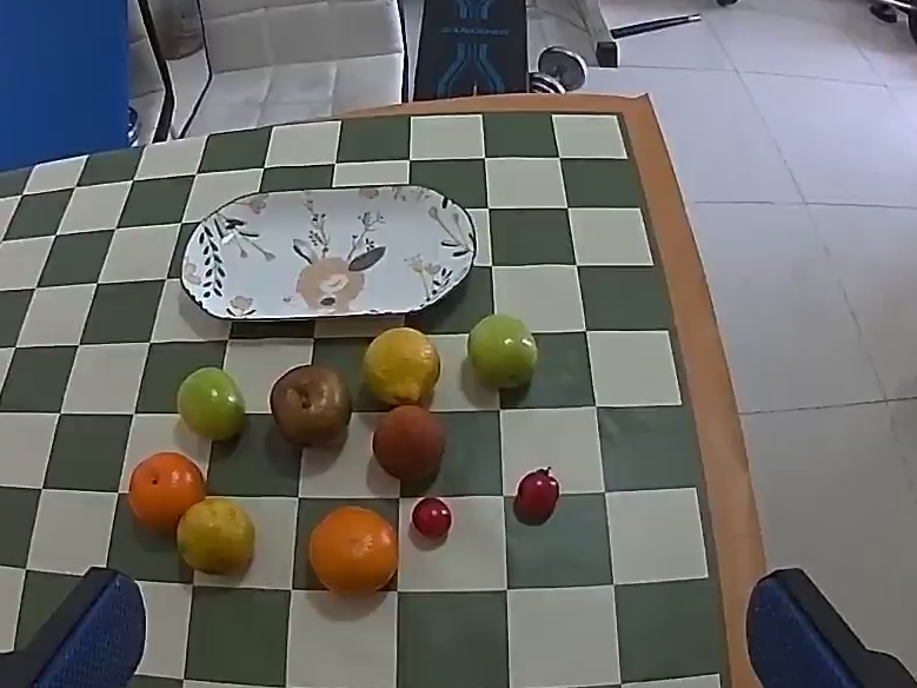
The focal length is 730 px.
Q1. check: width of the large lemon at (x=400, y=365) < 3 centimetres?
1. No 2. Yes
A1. 1

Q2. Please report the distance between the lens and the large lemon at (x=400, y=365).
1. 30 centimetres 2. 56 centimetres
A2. 2

